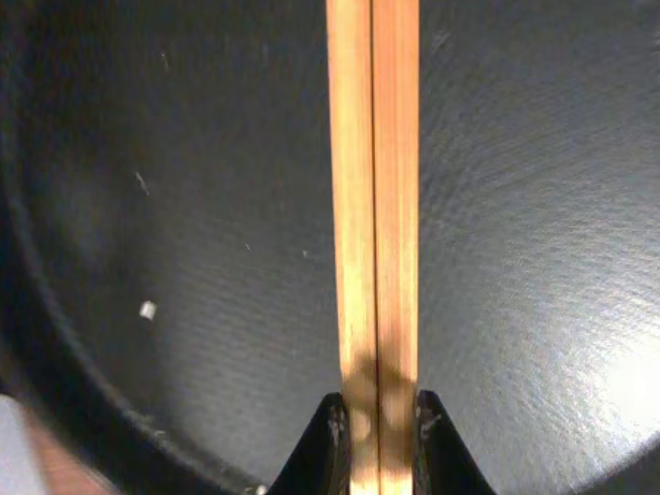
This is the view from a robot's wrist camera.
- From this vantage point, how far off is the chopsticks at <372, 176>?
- About 0.088 m from the camera.
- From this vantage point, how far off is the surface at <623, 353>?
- About 0.199 m from the camera.
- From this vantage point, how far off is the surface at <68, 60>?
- About 0.189 m from the camera.
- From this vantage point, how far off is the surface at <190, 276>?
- About 0.204 m from the camera.
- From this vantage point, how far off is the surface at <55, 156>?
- About 0.197 m from the camera.
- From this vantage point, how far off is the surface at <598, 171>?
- About 0.183 m from the camera.
